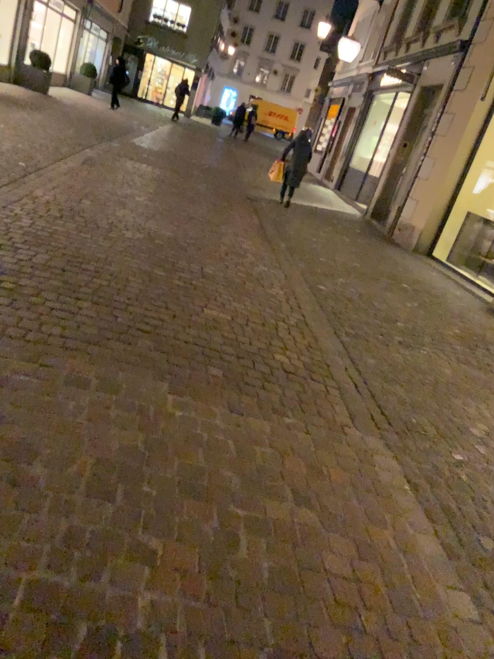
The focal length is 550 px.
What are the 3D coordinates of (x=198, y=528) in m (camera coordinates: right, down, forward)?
(-0.16, 0.69, 1.85)

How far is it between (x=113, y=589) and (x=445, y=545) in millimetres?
1391

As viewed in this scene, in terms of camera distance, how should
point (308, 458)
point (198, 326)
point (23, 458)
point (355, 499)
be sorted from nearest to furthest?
point (23, 458)
point (355, 499)
point (308, 458)
point (198, 326)

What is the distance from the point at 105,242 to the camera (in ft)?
14.6

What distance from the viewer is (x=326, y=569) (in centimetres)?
188

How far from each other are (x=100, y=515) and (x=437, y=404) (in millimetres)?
2564

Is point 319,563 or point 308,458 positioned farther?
point 308,458

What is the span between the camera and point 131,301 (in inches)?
138

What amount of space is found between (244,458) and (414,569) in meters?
0.77

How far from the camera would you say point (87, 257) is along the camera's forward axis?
398 centimetres

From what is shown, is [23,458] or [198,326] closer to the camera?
[23,458]

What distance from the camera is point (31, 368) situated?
2.40 meters

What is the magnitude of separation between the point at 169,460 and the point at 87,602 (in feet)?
2.35

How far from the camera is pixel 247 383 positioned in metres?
3.01

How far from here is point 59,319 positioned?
2.93 metres

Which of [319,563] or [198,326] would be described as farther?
[198,326]

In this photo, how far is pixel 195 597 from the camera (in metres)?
1.58

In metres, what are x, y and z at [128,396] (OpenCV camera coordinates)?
(-0.52, 0.33, 2.44)

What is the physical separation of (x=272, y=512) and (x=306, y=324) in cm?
241

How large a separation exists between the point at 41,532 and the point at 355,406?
2043mm

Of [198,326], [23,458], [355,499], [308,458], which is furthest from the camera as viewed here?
[198,326]

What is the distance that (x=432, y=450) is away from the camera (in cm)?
300

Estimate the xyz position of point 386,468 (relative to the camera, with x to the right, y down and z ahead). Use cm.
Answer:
(68, 71, 266)
